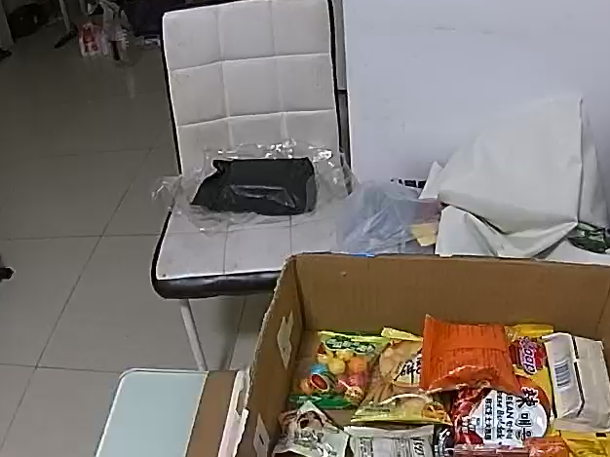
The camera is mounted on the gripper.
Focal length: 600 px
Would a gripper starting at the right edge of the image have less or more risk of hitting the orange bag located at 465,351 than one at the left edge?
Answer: more
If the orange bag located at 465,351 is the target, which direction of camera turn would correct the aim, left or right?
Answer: right
